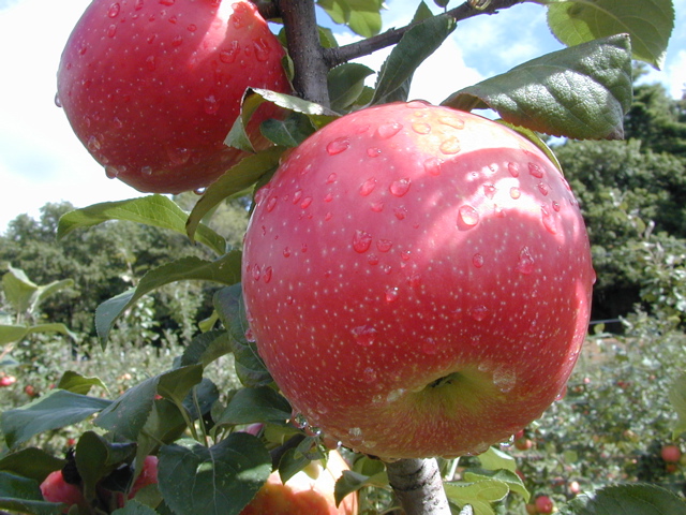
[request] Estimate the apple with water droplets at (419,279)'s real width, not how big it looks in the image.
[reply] 8.2 cm
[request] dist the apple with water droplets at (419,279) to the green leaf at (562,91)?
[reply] 6.5 cm
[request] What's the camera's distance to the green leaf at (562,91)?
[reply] 21.8 cm
